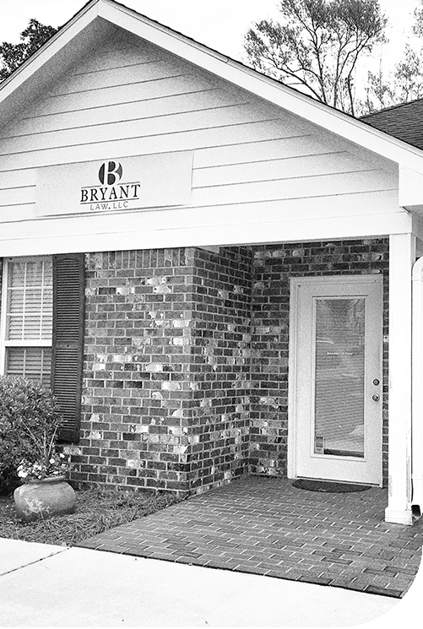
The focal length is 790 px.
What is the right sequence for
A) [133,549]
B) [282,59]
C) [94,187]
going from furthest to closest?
[282,59]
[94,187]
[133,549]

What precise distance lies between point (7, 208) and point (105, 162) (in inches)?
53.0

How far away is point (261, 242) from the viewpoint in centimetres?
754

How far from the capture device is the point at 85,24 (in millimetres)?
7871

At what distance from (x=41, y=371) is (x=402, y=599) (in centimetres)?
512

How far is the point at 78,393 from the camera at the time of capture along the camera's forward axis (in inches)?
326

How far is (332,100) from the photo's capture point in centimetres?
2245

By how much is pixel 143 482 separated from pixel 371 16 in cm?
1816

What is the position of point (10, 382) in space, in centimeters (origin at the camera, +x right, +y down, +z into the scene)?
(-201, 69, 795)

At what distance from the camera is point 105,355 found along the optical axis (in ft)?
26.9

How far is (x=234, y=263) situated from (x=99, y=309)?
5.17 ft

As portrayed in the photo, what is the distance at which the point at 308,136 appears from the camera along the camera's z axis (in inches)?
289

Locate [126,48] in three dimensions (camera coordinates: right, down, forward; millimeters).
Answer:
(-885, -2759, 8227)

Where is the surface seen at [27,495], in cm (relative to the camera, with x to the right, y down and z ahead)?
(-159, 156, 686)

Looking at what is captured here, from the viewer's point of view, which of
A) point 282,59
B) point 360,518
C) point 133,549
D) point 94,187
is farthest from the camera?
point 282,59

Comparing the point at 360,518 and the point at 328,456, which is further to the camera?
the point at 328,456

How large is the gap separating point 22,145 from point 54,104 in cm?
59

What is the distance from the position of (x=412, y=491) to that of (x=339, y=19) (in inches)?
724

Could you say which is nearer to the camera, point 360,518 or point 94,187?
point 360,518

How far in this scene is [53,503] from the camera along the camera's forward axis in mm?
6859

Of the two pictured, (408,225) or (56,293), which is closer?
(408,225)

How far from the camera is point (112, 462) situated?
26.3 feet

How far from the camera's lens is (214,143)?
306 inches
